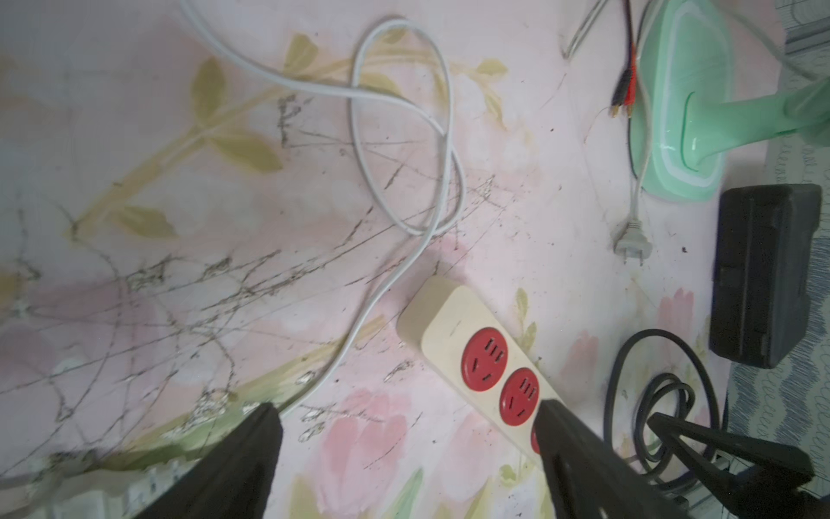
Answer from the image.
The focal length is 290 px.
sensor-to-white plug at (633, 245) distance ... 28.3cm
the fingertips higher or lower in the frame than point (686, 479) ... higher
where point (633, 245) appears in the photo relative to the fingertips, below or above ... above
